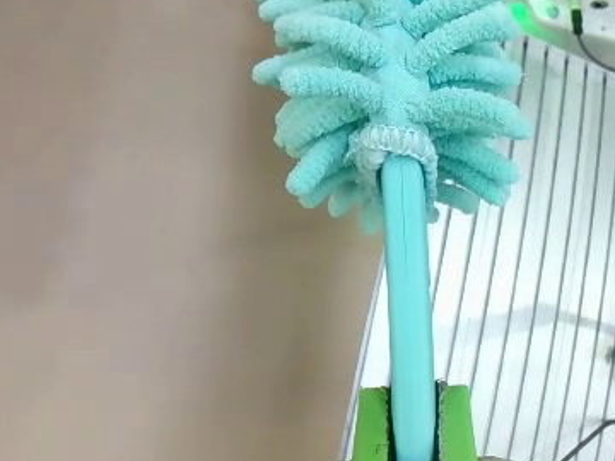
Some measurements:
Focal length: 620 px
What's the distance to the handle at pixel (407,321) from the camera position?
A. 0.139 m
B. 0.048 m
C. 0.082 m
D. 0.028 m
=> A
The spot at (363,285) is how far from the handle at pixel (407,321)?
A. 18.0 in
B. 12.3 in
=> B
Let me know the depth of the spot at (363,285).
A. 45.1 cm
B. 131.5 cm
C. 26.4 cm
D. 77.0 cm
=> A
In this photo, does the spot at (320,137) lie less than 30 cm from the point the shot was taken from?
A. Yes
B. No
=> A
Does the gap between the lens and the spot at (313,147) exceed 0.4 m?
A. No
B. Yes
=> A
